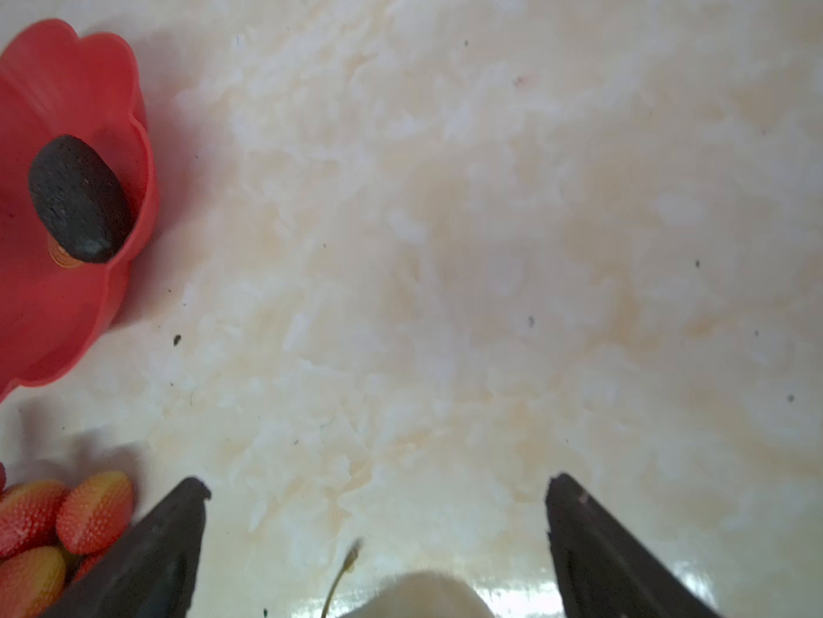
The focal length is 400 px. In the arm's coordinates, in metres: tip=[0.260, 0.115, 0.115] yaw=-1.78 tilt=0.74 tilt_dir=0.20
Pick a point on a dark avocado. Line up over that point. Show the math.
Dark avocado: at (79, 199)
Where the gripper would land: (444, 422)
Gap right in the picture ≈ -0.217 m
Gap up in the picture ≈ 0.122 m
Picture right, in the arm's axes = (cos(yaw), sin(yaw)) = (cos(-1.78), sin(-1.78)) = (-0.208, -0.978)
Picture up, in the arm's axes = (-sin(yaw), cos(yaw)) = (0.978, -0.208)
Move = gap right · picture right + gap up · picture up = -0.217 · (-0.208, -0.978) + 0.122 · (0.978, -0.208) = (0.164, 0.187) m
Target = tip + move = (0.260, 0.115) + (0.164, 0.187) = (0.424, 0.302) m
Distance to move = √(0.164² + 0.187²) = 0.249 m
Lined up to begin with (within 0.02 m)? 0.249 ≥ 0.02, so no
